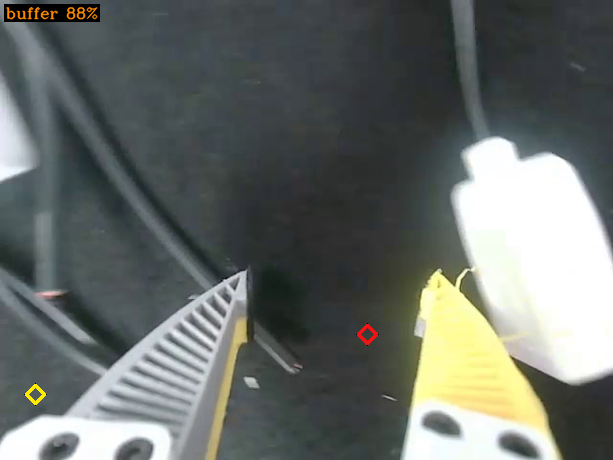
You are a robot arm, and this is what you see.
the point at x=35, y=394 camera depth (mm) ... 133
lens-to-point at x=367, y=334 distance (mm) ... 133
